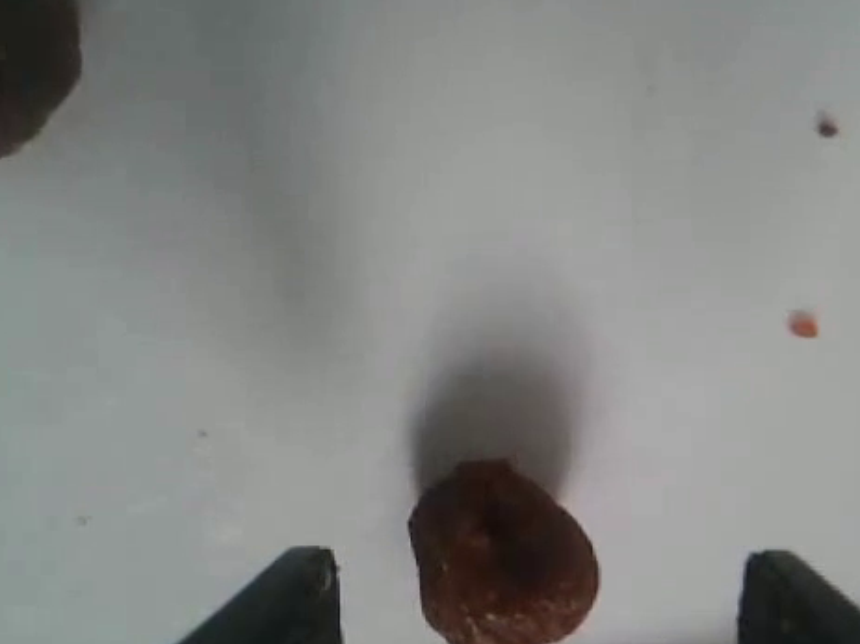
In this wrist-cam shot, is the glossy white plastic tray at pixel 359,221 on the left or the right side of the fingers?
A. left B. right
A
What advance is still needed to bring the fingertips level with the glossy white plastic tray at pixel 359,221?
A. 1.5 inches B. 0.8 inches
A
